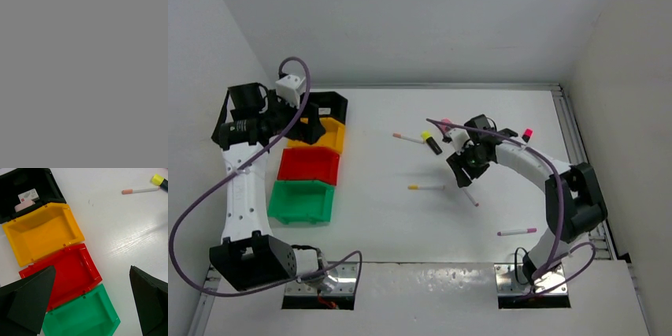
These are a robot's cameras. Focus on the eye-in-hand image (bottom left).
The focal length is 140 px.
the red plastic bin near (65, 280) or the black plastic bin near (5, 189) closer to end-of-arm tool: the red plastic bin
the green plastic bin near (85, 319) side-to-side offset from the jaws: left by 2.6 centimetres
the small pale eraser near (28, 194) lateral offset from the jaws: left by 20.0 centimetres
the yellow plastic bin near (40, 234) distance from fingertips: 32.7 centimetres
the small pale eraser near (28, 194) ahead of fingertips along the gripper's axis: 31.9 centimetres
the green plastic bin near (85, 319) depth estimate: 40.4 centimetres
